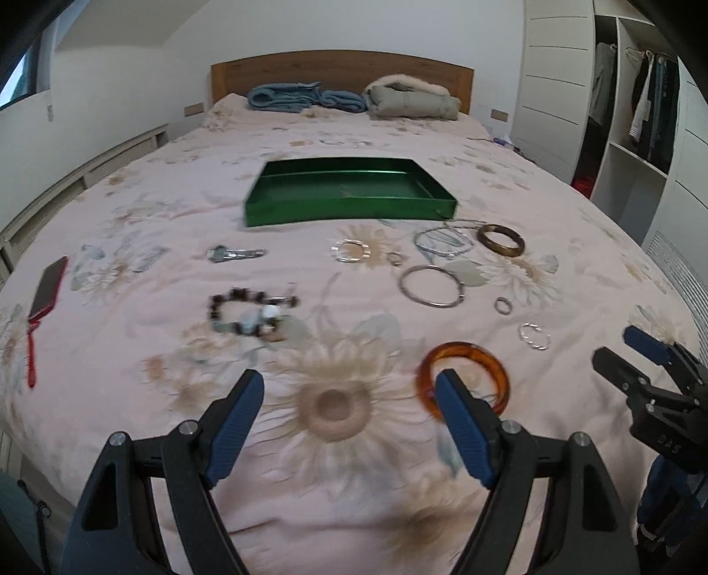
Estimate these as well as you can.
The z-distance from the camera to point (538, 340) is twenty-two centimetres.
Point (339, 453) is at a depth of fifteen centimetres.
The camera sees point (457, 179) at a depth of fifty-three centimetres.
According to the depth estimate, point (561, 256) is thirty-three centimetres from the camera.
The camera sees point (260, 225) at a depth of thirty-four centimetres.
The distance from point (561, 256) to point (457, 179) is twenty-nine centimetres.
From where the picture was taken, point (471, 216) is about thirty-nine centimetres away.
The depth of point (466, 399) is nine centimetres.
